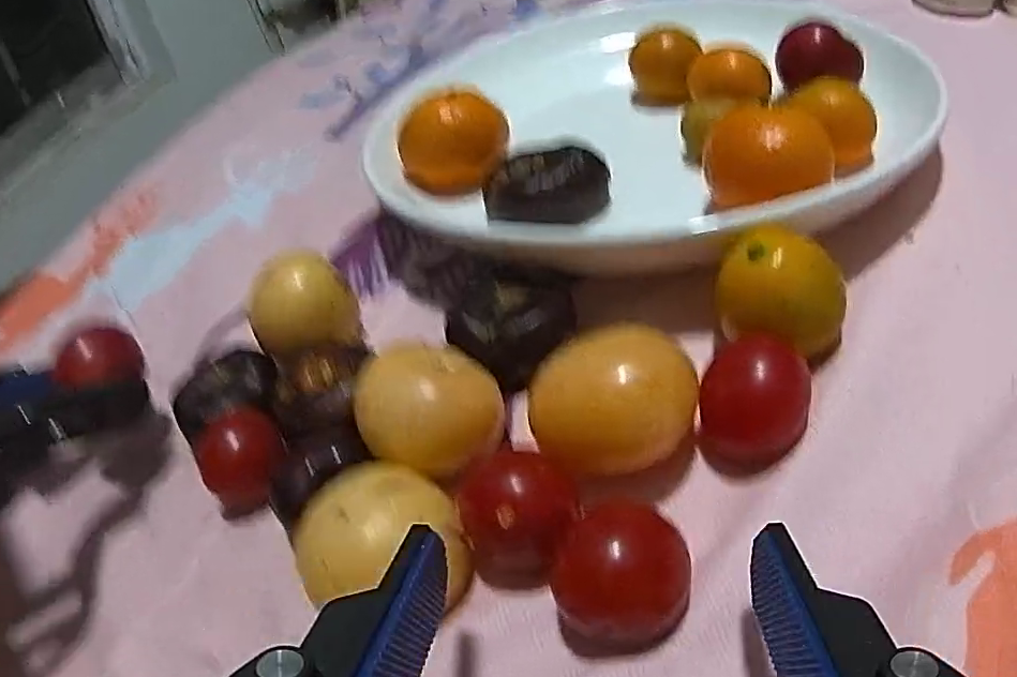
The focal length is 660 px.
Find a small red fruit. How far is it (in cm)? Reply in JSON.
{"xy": [622, 571], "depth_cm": 12.6}
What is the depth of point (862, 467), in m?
0.16
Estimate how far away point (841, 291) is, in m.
0.17
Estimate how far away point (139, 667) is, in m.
0.15
